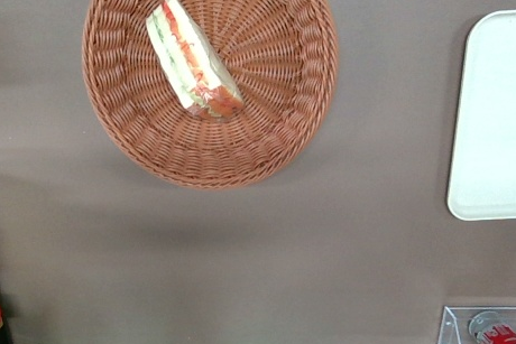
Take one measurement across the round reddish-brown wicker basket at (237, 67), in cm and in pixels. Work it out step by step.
True size ≈ 29.1 cm
Endpoints: (83, 67), (337, 67)
Apparent size = 337 - 83 = 254 px
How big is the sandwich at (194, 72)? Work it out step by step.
True size ≈ 14.2 cm
Endpoints: (155, 10), (223, 117)
Apparent size = sqrt((223 - 155)^2 + (117 - 10)^2) = 127 px
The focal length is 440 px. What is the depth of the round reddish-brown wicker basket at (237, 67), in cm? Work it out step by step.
Distance = focal length * true size / apparent size = 440 * 29.1 / 254 = 50.4 cm
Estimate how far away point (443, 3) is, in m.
0.513
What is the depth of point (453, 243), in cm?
62.8
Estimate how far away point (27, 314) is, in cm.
69.9
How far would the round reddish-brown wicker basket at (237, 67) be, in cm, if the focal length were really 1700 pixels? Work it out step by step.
Distance = focal length * true size / apparent size = 1700 * 29.1 / 254 = 194.8 cm
